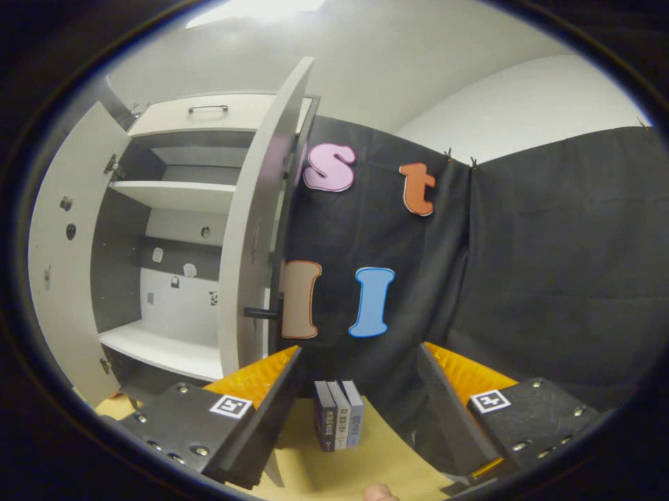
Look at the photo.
measured depth of pixel (299, 307) (millimeters)	761
Euclidean pixel (299, 307)–pixel (325, 169) (millimeters)	572
pixel (325, 169) vs pixel (240, 228) farther	pixel (325, 169)
depth of pixel (439, 305) (millimeters)	792
pixel (336, 165) depth (from camera) (millimeters)	790
